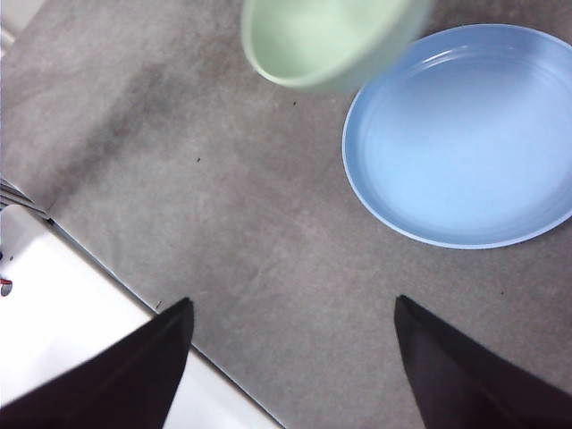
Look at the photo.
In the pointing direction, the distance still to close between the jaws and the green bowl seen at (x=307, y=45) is 28.6 centimetres.
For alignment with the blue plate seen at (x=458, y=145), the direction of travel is right.
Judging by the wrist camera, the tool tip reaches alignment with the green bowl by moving up.
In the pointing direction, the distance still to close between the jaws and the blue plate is 23.9 centimetres.
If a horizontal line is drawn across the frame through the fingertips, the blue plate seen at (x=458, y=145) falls above it.
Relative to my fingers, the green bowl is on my right.
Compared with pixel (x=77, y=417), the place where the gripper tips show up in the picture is higher.
